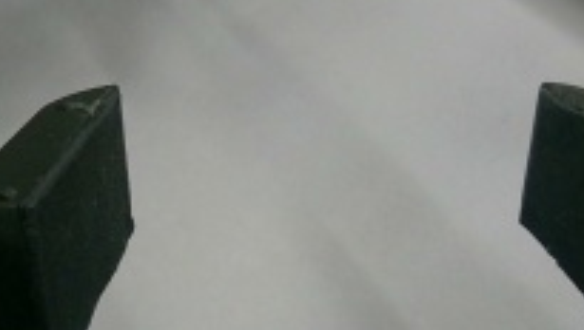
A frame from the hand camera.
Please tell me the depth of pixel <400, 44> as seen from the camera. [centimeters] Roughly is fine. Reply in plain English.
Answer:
Looking through the camera, pixel <400, 44> is about 23 centimeters away.
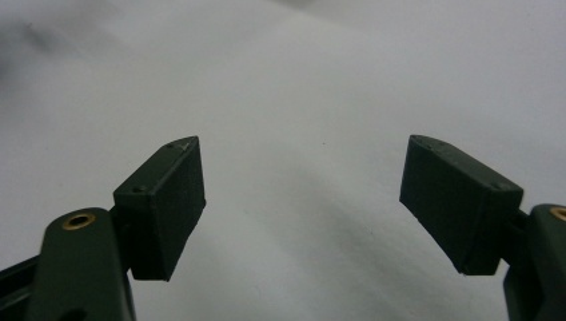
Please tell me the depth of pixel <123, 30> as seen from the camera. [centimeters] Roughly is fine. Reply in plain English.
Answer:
Looking through the camera, pixel <123, 30> is about 29 centimeters away.
